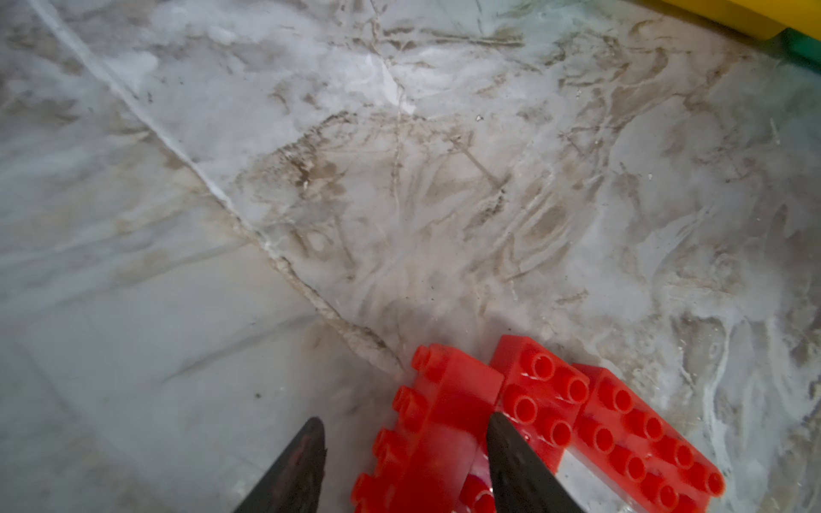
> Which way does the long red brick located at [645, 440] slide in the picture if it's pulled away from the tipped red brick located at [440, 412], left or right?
right
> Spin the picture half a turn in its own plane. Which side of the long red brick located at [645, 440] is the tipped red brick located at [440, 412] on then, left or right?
right
